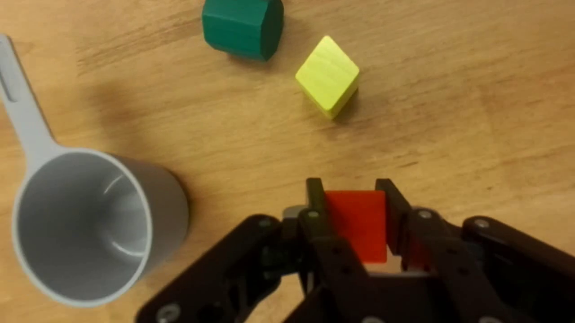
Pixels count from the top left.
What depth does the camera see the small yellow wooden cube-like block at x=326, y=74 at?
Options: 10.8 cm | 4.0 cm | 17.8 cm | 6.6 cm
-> 17.8 cm
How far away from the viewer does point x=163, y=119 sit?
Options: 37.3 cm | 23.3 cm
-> 23.3 cm
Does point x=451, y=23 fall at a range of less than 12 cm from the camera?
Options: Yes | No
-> No
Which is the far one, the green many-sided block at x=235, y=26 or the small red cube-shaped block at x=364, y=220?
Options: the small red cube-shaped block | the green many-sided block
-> the green many-sided block
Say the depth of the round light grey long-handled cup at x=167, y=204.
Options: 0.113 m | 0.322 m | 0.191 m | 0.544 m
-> 0.191 m
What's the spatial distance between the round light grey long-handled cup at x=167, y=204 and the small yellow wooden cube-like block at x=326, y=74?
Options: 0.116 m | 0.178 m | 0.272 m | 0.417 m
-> 0.116 m
